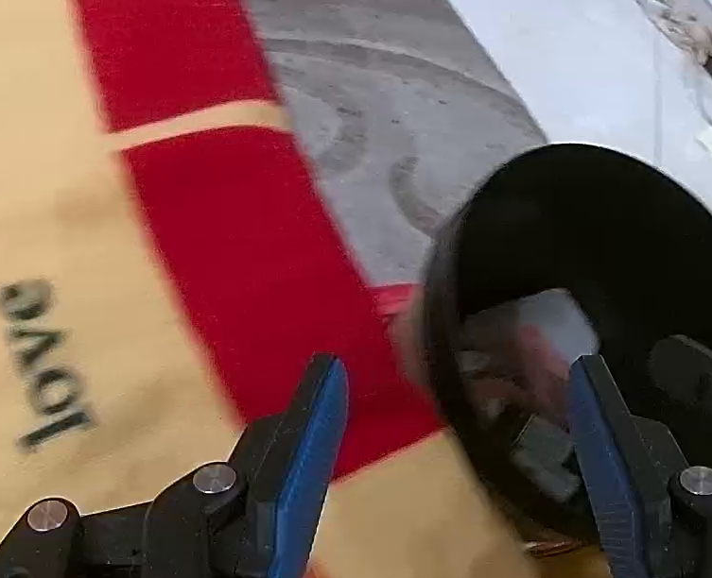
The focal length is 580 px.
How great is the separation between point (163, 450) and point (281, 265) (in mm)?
72

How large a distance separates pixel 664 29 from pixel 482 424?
1512mm

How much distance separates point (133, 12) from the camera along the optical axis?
22.1 cm

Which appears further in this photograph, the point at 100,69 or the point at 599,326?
the point at 599,326

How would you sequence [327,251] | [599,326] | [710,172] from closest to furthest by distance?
[327,251] < [599,326] < [710,172]

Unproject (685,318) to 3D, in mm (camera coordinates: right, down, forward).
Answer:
(200, 22, 317)

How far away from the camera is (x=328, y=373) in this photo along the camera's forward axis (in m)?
0.116

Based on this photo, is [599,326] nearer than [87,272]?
No

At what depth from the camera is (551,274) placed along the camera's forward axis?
36.7 centimetres

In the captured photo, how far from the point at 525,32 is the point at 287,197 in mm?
1077

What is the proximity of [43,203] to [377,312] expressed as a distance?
4.90 inches

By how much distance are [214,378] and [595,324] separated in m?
0.300

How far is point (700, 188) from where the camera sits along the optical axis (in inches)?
41.05

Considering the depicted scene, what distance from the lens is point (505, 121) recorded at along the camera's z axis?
0.952 metres

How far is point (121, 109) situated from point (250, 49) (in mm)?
64

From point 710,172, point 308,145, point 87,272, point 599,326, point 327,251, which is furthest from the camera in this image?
point 710,172

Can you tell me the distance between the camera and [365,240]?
0.781m

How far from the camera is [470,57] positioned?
3.280ft

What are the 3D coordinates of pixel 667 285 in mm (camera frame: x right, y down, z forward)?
(188, 1, 320)

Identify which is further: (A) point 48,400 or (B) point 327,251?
(B) point 327,251

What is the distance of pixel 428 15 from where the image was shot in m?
1.019

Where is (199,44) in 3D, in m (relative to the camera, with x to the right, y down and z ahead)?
(-0.069, -0.099, 0.223)

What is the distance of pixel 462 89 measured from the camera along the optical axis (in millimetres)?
954
